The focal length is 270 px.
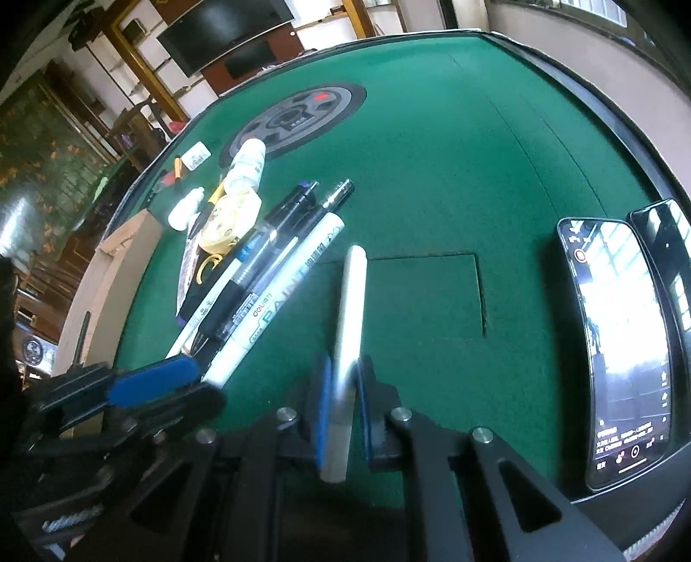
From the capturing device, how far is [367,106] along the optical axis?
0.256 m

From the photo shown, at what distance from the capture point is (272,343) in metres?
0.156

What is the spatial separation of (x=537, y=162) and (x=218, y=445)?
0.252m

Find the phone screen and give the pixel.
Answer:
(622, 346)

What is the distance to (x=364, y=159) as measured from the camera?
0.679 feet

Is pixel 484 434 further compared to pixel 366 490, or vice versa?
pixel 366 490

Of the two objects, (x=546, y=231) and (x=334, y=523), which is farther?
(x=546, y=231)

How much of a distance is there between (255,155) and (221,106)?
54.2 cm

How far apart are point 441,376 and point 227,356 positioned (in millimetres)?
118

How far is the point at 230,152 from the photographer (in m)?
0.324

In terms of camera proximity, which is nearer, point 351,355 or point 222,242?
point 351,355

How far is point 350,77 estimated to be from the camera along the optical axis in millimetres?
332

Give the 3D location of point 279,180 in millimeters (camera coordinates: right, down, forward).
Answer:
(-60, -107, 234)

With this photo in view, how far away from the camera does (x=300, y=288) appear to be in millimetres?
167

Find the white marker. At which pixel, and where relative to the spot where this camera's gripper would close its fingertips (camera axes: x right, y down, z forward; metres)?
(350,329), offset (0.003, -0.019, 0.002)

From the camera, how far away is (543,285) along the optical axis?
4.48 inches

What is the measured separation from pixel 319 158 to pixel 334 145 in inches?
0.87

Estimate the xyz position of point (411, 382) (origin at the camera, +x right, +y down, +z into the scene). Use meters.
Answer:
(0.033, 0.042, 0.119)

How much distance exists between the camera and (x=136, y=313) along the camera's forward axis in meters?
0.230
